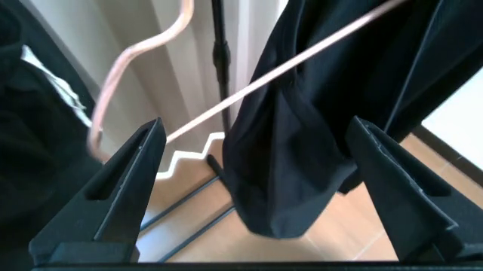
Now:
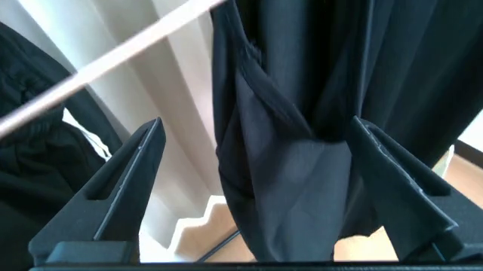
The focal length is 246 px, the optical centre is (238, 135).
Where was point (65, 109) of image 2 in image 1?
[24, 46]
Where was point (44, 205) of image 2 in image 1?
[10, 158]
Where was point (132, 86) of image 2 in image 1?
[96, 24]
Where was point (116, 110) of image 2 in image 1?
[76, 51]
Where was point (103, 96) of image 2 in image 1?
[60, 33]
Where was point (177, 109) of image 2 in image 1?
[147, 57]
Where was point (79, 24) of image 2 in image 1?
out of view
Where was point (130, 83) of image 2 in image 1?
[93, 21]
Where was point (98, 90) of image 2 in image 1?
[53, 24]
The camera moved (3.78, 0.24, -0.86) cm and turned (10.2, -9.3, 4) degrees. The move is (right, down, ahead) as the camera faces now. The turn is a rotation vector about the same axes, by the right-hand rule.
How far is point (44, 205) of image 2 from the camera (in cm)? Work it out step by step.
Same point in image 1: (10, 158)
Lens distortion: small
With the camera's turn undone = (10, 158) rotated by (-10.2, 9.3, -4) degrees = (72, 211)
Parallax in x = 72 - 44 = 28 px
Pixels from centre = 72 - 238 = -166 px
Depth = (focal length * move right - pixels from centre * move ahead) / parallax = (246 * 3.78 - (-166) * (-0.86)) / 28 = (929.88 - 142.76) / 28 = 787.12 / 28 = 28.1 cm
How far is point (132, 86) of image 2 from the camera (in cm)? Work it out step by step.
Same point in image 1: (96, 24)
Lens distortion: small
With the camera's turn undone = (96, 24) rotated by (-10.2, 9.3, -4) degrees = (146, 87)
Parallax in x = 146 - 132 = 14 px
Pixels from centre = 146 - 238 = -92 px
Depth = (focal length * move right - pixels from centre * move ahead) / parallax = (246 * 3.78 - (-92) * (-0.86)) / 14 = (929.88 - 79.12) / 14 = 850.76 / 14 = 60.8 cm
